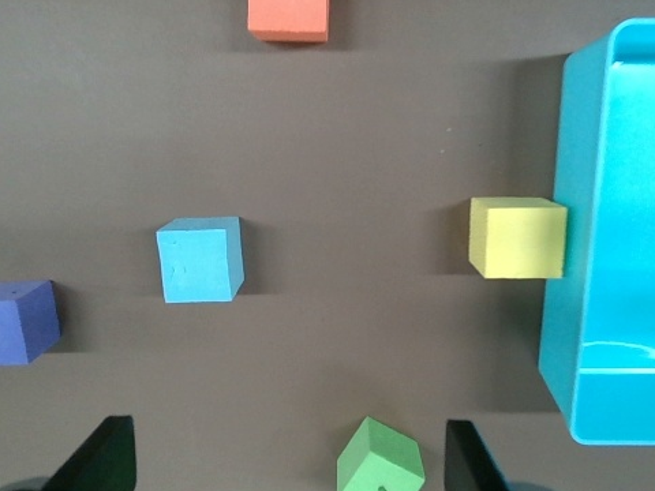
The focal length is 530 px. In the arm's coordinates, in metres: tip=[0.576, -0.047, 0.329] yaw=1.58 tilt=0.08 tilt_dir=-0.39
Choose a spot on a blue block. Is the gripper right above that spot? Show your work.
Blue block: pixel (3, 322)
Going straight down, the gripper lands at: (325, 234)
Error right in the picture ≈ -0.280 m
Error up in the picture ≈ -0.065 m
Picture right, in the arm's axes = (cos(yaw), sin(yaw)) = (cos(1.58), sin(1.58)) = (-0.009, 1.000)
Picture up, in the arm's axes = (-sin(yaw), cos(yaw)) = (-1.000, -0.009)
Move = error right · picture right + error up · picture up = -0.280 · (-0.009, 1.000) + (-0.065) · (-1.000, -0.009) = (0.068, -0.279) m
Target = tip + move = (0.576, -0.047) + (0.068, -0.279) = (0.644, -0.326) m
Distance to move = √(0.068² + (-0.279)²) = 0.287 m
Lined up (within 0.02 m)? 0.287 ≥ 0.02, so no
